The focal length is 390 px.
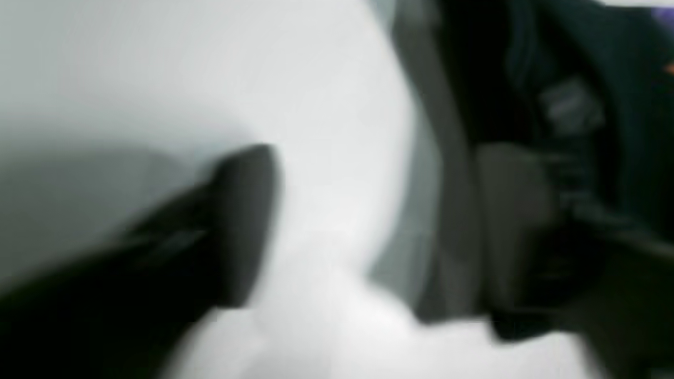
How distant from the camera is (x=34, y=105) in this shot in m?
0.13

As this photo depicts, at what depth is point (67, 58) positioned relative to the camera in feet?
0.44

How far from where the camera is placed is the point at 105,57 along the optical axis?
13.7 centimetres

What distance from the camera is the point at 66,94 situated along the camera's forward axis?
13.3 cm

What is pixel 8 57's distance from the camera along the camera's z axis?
129mm

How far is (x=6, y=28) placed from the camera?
13.0 centimetres

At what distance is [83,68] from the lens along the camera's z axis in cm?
13.5

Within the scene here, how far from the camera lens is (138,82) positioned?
0.458ft
